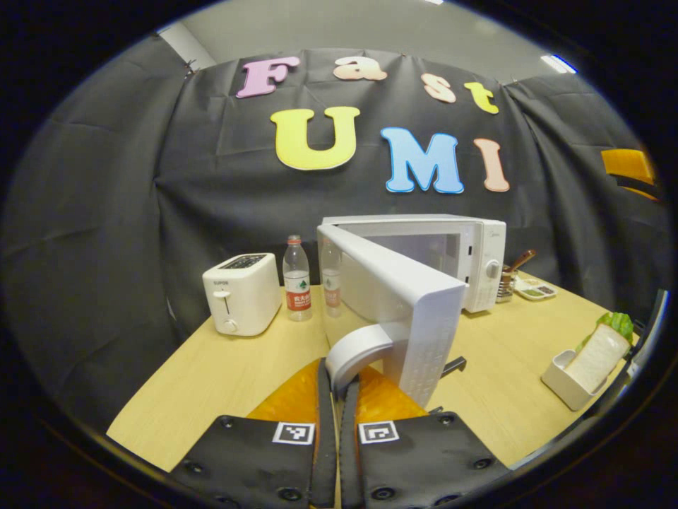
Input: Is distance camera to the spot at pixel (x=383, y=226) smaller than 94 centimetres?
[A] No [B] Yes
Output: B
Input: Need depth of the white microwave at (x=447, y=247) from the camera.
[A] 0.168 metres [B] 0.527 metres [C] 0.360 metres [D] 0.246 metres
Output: B
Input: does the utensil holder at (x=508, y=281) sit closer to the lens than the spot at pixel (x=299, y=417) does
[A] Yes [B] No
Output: B
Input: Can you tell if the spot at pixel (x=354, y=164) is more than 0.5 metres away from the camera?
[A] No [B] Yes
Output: B
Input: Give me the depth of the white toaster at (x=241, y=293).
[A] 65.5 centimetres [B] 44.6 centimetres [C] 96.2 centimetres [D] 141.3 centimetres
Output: B
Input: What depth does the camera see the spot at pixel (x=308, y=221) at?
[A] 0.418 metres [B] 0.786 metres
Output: B
